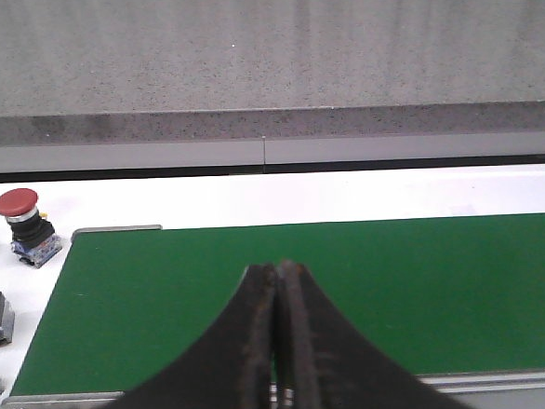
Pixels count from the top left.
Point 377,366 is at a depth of 2.8 in.
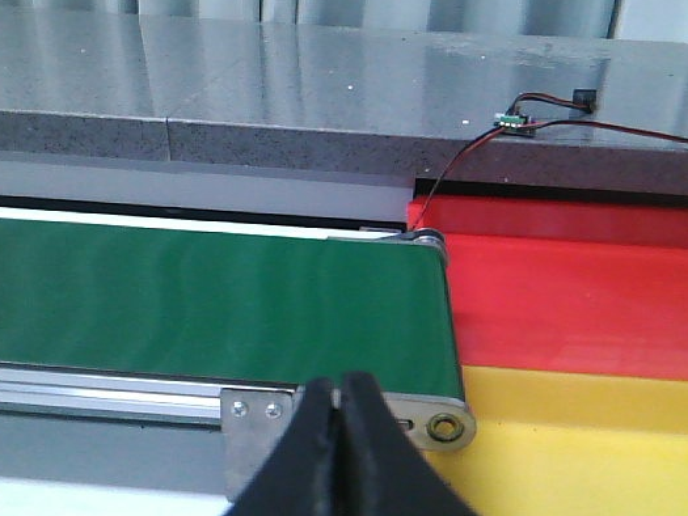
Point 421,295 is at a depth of 14.4 in.
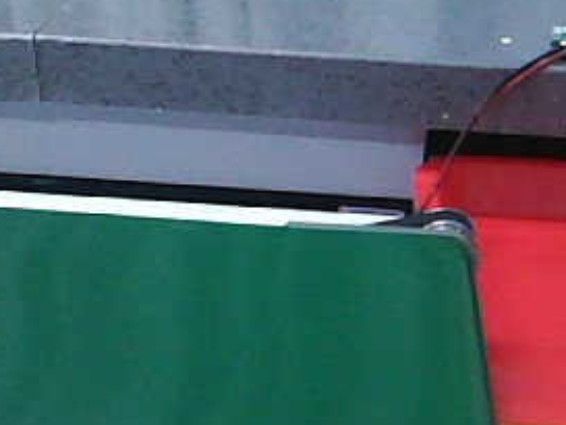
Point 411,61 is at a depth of 21.8 in.
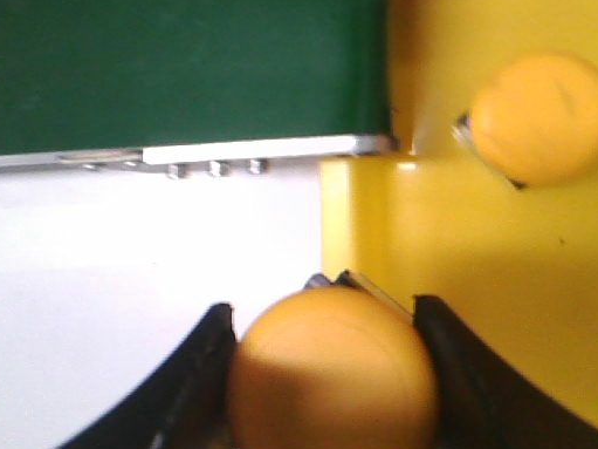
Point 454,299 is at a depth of 9.3 in.
